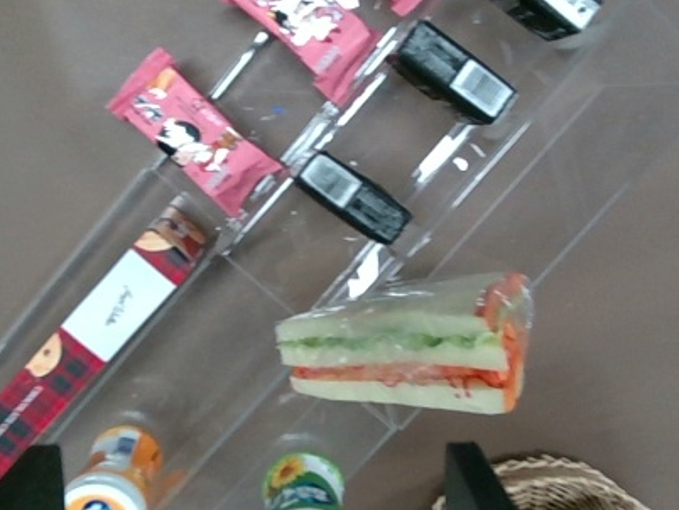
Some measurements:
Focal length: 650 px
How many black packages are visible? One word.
Three
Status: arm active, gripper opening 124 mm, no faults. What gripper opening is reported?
The reported gripper opening is 124 mm.
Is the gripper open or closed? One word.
Open
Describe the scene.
A clear plastic organizer on a brownish surface holds packaged snacks, including pink wrappers, black packages and a long red plaid box. A wrapped sandwich lies at its edge, with an orange container and a green-topped one near the bottom. Part of a woven basket shows at the lower right.
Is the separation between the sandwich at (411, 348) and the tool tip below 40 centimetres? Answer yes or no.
Yes.
